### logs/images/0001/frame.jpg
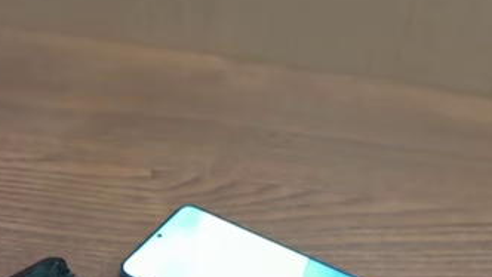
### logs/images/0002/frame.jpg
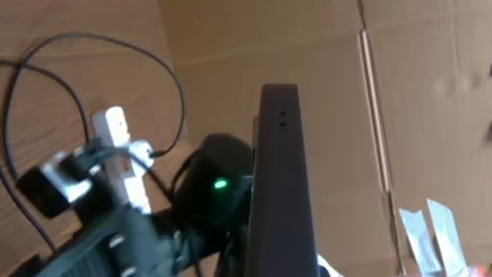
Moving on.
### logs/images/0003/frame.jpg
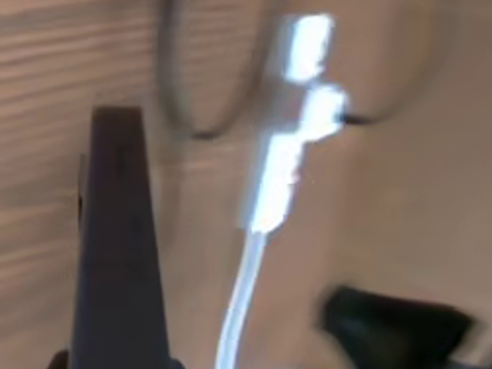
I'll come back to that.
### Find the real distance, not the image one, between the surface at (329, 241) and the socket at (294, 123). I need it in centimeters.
45.0 centimeters

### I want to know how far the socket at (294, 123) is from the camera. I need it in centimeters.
57.1 centimeters

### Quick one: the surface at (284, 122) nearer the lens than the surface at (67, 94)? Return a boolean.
false

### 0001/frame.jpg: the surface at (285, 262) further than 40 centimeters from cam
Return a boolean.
false

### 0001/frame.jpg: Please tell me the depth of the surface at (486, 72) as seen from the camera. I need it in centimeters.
60.4 centimeters

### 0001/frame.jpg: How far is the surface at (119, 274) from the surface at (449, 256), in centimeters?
23.5 centimeters

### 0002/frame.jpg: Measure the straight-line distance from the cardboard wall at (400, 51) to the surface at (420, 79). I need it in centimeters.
7.9 centimeters

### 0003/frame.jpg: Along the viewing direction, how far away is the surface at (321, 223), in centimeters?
92.1 centimeters

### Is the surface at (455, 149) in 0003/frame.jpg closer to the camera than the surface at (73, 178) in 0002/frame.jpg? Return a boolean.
false

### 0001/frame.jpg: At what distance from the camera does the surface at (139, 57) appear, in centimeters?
59.4 centimeters

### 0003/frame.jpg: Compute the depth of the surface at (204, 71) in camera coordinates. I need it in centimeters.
46.9 centimeters

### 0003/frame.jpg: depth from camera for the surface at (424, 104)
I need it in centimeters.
94.0 centimeters

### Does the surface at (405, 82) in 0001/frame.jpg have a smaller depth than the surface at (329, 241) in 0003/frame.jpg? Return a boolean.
true

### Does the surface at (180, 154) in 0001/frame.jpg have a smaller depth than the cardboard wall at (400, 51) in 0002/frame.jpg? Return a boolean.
true

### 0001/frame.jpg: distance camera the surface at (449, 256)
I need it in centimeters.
35.3 centimeters

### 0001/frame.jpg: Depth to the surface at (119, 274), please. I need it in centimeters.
31.9 centimeters

